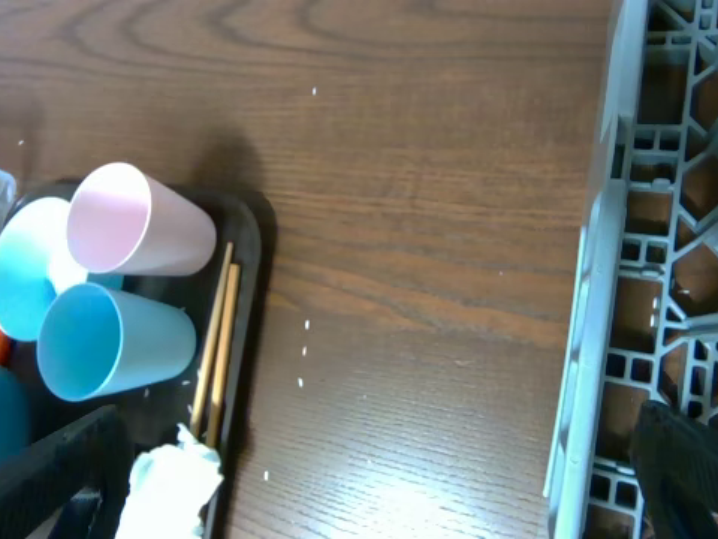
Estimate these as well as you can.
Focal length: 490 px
**Starting from the centre of the picture, which direction leads toward the light-blue cup at pixel (139, 328), right or left?**
left

**Should a rope on the pink cup at pixel (148, 223) be pulled rightwards to centre it in the frame?**
yes

**If a scanner read this picture from top to bottom, which of the light-blue cup at pixel (139, 328) or the pink cup at pixel (148, 223) would get scanned first?**
the pink cup

**To reach the pink cup at pixel (148, 223) from the image centre, should the gripper move towards or away from the image's right edge?**
away from

